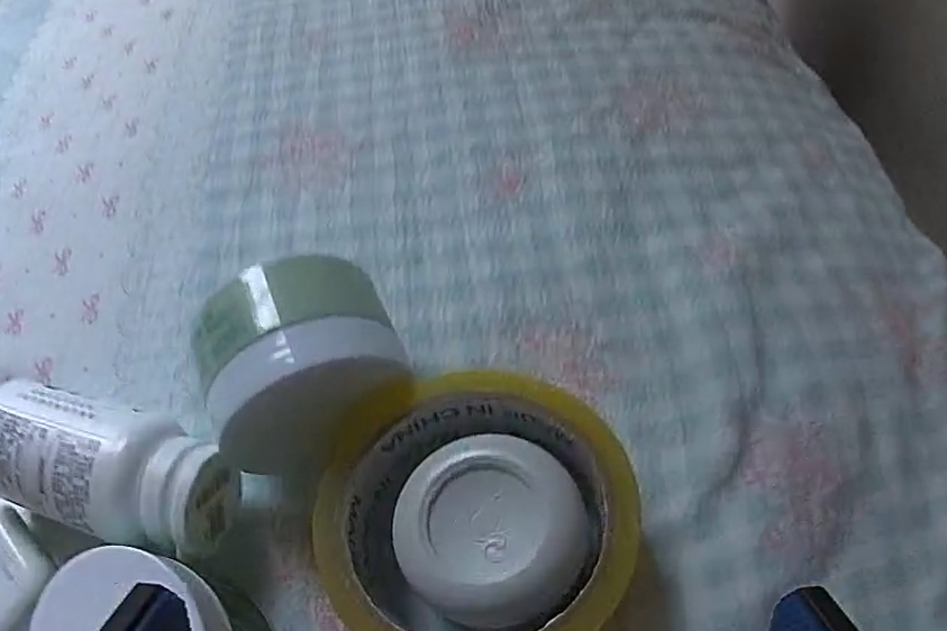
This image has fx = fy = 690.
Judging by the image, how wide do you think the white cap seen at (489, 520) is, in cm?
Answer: Approx. 5.4 centimetres
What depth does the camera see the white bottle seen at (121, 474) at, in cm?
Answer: Approx. 20.2 centimetres
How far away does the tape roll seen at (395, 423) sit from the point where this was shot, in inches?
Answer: Approx. 8.2 inches
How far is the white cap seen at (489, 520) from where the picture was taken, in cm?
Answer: Approx. 18.9 centimetres
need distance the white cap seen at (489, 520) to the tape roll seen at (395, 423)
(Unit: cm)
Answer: Approx. 4.3 centimetres
